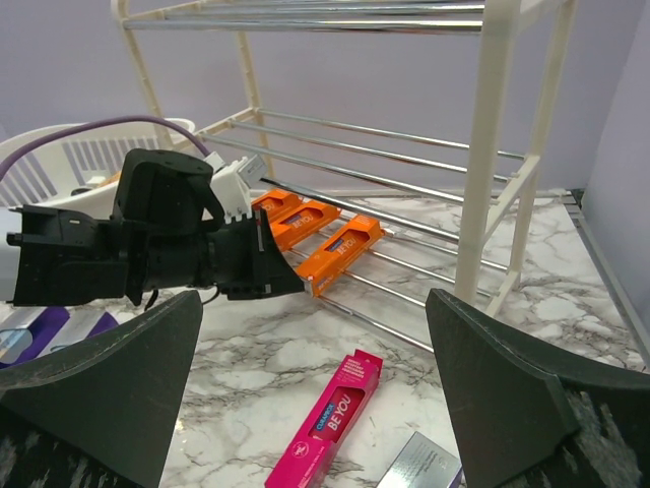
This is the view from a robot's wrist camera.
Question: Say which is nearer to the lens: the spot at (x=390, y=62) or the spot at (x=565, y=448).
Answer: the spot at (x=565, y=448)

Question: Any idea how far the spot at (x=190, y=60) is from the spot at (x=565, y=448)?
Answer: 80.5 centimeters

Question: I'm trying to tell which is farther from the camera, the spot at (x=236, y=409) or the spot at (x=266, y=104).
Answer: the spot at (x=266, y=104)

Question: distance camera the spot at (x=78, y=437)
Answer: 7.8 centimeters

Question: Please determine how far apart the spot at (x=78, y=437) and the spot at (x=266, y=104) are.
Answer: 72.6 centimeters

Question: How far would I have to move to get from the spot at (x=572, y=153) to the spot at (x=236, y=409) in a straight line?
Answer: 68.2 centimeters

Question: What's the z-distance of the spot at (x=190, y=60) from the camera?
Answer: 71.8 centimeters

